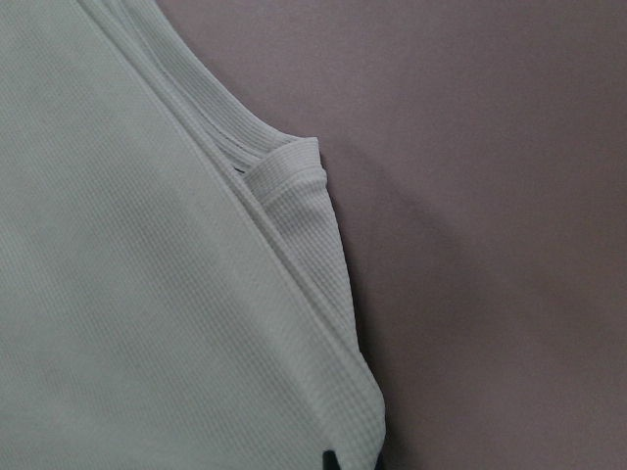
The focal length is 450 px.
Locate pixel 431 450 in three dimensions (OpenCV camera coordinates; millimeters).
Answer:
(51, 95, 198)

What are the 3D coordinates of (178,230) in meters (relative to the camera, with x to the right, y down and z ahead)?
(-0.059, -0.001, 0.198)

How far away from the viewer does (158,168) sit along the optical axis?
208 mm

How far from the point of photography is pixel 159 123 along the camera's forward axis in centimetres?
21.6

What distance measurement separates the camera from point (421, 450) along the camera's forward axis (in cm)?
19.9

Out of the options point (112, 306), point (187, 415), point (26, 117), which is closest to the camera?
point (187, 415)

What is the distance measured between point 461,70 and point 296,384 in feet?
0.506

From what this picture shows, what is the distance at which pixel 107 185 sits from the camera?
0.214 meters

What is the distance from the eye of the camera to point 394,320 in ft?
0.669

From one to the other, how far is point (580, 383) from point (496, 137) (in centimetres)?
11.1

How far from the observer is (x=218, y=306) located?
0.184 m

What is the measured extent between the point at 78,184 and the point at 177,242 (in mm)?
65

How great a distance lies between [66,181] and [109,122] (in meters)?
0.036

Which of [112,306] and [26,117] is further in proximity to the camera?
[26,117]

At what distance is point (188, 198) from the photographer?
200 millimetres

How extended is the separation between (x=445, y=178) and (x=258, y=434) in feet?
0.437

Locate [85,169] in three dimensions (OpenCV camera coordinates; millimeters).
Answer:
(-110, -31, 218)

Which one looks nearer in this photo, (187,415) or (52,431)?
(187,415)

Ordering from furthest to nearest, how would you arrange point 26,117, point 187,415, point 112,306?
point 26,117 → point 112,306 → point 187,415

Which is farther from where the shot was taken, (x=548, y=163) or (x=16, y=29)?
(x=16, y=29)

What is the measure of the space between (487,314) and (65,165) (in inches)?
8.29

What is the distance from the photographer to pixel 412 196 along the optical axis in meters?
0.206

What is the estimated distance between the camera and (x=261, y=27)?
222 mm
